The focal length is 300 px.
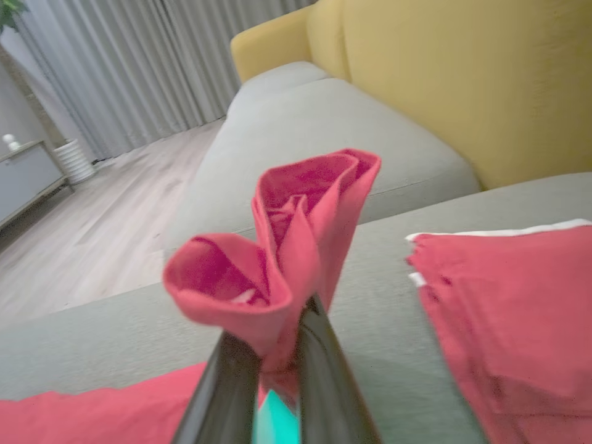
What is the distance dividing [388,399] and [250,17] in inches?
142.93

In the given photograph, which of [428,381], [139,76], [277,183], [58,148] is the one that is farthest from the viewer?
[139,76]

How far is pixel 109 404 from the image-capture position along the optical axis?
0.179 m

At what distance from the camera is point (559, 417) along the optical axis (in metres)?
0.127

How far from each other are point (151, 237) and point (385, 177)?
1.212 m

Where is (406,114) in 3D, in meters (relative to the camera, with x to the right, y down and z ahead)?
(0.269, -0.262, 0.782)

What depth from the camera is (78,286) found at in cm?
117.2

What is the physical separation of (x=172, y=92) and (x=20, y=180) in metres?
1.789

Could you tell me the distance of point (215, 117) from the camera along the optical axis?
350.1cm

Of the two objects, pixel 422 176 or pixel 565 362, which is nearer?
pixel 565 362

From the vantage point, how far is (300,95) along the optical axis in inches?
45.14

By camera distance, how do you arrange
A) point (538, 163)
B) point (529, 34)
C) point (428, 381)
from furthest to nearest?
point (538, 163), point (529, 34), point (428, 381)

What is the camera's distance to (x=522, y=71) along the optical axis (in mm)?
405

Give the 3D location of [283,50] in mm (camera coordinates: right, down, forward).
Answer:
(-101, -1313, 2429)

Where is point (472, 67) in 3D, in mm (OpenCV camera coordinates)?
(265, -232, 486)

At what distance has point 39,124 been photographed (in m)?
2.760

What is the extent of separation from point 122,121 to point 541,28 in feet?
12.870

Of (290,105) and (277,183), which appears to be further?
(290,105)

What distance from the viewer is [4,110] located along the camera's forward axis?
2502 mm

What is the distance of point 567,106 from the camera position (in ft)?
1.290

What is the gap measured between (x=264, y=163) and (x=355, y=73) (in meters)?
0.855

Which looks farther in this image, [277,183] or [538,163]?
[538,163]

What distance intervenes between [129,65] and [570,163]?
382.0 centimetres
